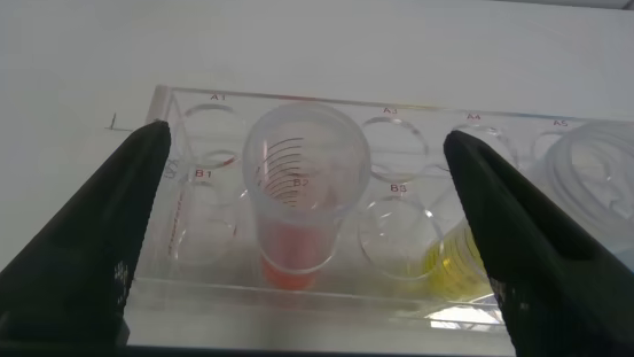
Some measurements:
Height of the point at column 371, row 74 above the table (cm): 0.0
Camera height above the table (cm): 19.2
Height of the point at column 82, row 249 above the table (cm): 11.7
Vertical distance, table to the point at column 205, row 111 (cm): 0.0
